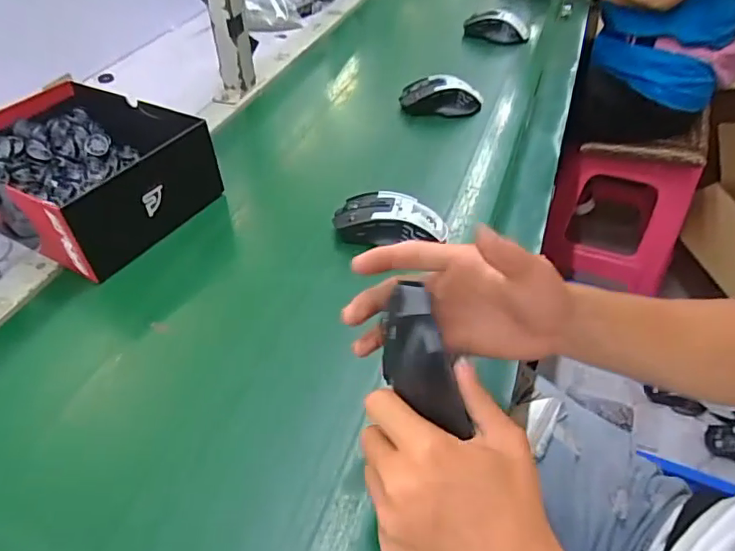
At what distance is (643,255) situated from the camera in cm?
131.9

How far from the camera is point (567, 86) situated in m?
0.807

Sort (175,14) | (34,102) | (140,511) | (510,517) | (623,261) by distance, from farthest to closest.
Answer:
(623,261), (175,14), (34,102), (140,511), (510,517)

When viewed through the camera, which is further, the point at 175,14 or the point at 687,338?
the point at 175,14

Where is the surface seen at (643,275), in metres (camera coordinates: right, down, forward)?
(0.698, 0.004, 1.341)

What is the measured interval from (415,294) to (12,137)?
0.554 metres

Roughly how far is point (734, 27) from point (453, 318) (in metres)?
1.121

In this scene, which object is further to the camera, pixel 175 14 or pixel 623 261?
pixel 623 261

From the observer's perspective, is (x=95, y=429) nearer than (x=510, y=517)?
No

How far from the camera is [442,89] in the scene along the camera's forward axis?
0.741 metres

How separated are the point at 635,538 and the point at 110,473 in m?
0.453

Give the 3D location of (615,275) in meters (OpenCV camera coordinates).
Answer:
(0.636, 0.004, 1.362)

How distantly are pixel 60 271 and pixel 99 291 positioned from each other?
0.061 metres

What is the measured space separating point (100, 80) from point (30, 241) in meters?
0.428

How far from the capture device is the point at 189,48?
2.922 feet

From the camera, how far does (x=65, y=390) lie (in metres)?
0.414

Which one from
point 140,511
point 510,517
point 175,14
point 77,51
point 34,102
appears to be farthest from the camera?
point 175,14

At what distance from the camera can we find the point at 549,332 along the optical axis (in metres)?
0.351

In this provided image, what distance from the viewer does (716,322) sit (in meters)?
0.380

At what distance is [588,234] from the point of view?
1.626 meters

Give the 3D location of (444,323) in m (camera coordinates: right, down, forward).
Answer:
(0.053, 0.034, 0.360)

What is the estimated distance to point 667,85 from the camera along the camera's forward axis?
1.092m

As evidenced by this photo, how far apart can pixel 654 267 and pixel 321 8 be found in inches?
39.00
